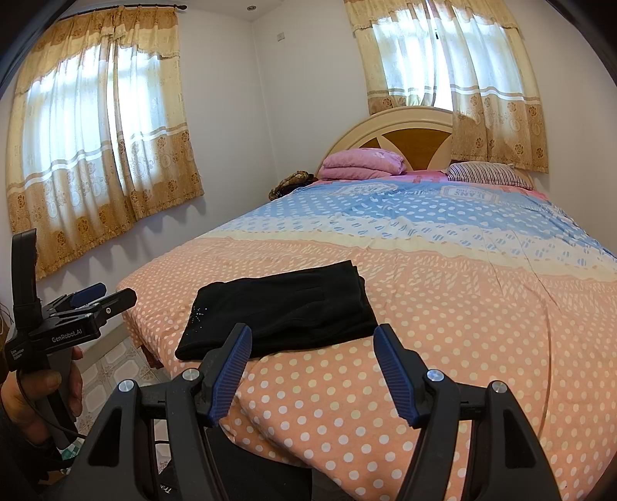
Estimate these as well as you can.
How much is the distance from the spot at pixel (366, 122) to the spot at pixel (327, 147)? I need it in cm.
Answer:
That's roughly 45.6 centimetres.
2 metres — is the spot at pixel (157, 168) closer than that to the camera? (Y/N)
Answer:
Y
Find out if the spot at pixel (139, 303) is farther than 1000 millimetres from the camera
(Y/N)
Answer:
N
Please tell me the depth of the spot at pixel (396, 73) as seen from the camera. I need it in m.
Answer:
It's roughly 1.323 metres from the lens.
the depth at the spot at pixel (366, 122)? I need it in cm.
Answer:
Roughly 166.9 centimetres from the viewpoint.
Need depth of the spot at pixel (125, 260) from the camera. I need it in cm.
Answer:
Looks like 120.6 centimetres.
